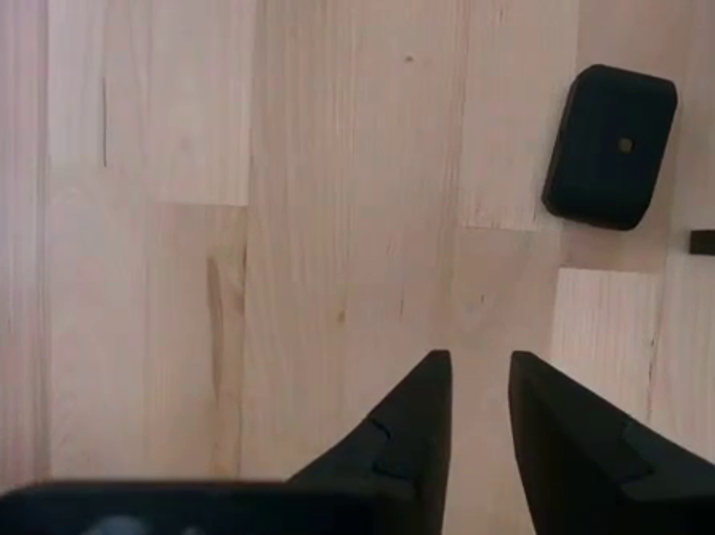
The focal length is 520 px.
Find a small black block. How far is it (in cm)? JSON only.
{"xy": [622, 103], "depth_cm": 20.4}
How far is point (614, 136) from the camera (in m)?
0.204
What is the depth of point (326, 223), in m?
0.234
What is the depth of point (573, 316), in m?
0.235
